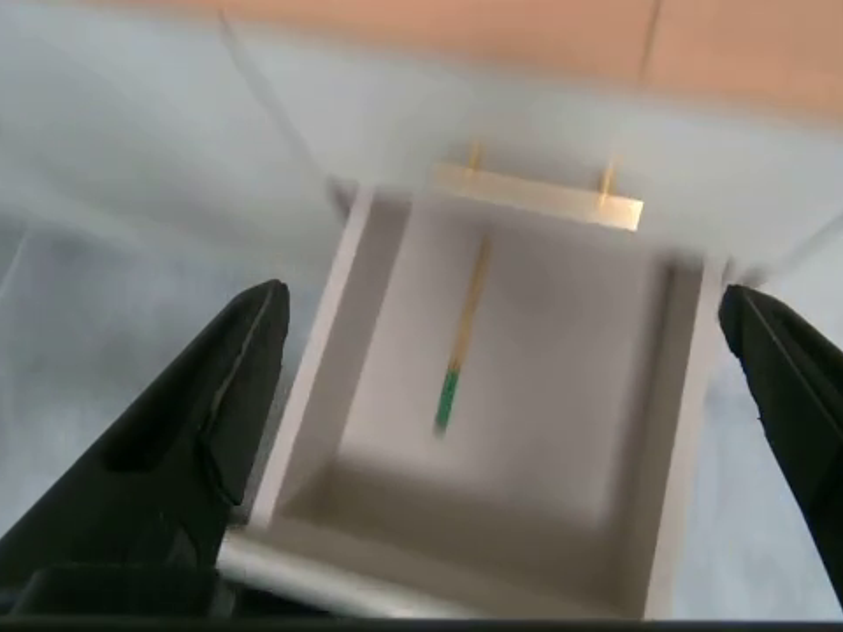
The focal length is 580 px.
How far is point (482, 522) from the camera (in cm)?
58.9
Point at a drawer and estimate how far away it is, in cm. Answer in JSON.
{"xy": [506, 518], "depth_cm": 58.7}
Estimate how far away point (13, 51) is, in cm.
34.2
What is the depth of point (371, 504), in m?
0.606
